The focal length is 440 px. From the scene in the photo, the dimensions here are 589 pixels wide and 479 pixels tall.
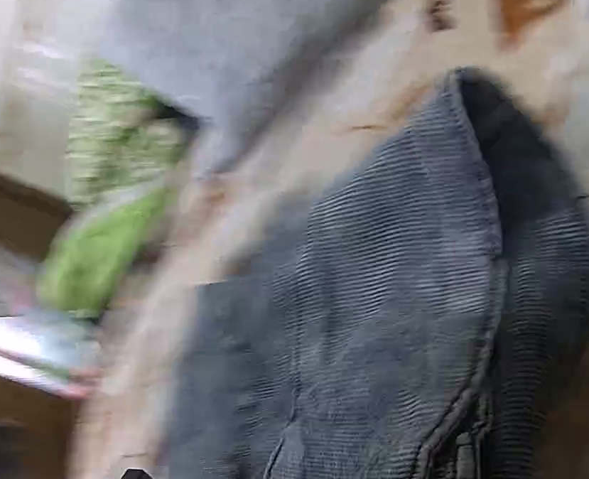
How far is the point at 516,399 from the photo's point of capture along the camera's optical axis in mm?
86

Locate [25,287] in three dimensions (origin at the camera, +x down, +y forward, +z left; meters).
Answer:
(0.097, 1.117, 0.794)

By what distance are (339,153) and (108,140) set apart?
1.801ft

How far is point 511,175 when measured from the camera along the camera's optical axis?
10.6 cm

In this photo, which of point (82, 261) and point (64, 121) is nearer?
point (82, 261)

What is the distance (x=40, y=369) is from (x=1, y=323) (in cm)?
18.2

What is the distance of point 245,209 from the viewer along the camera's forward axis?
0.450 m

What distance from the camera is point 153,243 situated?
2.388 feet

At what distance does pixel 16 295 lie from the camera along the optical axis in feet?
3.587

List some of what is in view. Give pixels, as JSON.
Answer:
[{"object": "pants", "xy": [386, 366]}]

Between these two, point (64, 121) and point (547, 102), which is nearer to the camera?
point (547, 102)

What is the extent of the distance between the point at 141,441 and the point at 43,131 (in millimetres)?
1149

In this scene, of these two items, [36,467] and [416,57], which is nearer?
[416,57]

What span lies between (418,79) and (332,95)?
0.127 meters

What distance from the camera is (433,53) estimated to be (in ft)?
0.941

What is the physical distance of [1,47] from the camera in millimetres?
923

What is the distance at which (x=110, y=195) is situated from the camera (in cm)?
72.7

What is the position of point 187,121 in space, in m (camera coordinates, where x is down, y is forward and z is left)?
(-0.213, 0.734, 0.180)
